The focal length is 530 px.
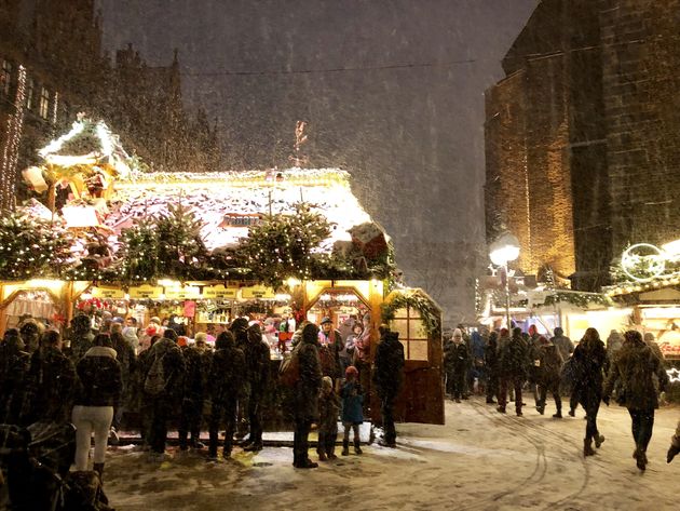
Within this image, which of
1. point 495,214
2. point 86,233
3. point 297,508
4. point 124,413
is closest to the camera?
point 297,508

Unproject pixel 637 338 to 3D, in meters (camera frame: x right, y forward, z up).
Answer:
(4.05, 7.17, -1.13)

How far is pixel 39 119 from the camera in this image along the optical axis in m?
26.5

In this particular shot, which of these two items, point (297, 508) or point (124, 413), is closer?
point (297, 508)

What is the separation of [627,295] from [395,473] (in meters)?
11.7

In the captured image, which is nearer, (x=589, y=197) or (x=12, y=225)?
(x=12, y=225)

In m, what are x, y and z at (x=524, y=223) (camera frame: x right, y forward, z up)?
(10.08, 28.86, 1.77)

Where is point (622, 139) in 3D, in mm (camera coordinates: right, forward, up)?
(11163, 20844, 4568)

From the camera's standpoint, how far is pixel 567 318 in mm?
18234

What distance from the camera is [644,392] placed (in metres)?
6.85

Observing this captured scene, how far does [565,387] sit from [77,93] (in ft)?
104

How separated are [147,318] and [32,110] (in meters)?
17.1

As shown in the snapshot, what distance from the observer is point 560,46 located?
26641 mm

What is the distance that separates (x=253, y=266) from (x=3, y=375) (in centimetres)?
471

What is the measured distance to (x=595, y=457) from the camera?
7730mm

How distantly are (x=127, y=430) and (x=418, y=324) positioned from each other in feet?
18.5

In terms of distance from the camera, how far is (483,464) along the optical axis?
24.0ft

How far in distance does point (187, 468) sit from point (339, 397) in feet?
7.93

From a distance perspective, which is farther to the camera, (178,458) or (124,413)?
(124,413)

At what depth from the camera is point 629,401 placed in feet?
22.8

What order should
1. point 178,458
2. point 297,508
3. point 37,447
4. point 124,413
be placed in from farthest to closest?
point 124,413 → point 178,458 → point 297,508 → point 37,447

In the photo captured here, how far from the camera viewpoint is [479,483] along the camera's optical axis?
6324mm

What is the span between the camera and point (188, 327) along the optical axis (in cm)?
1450
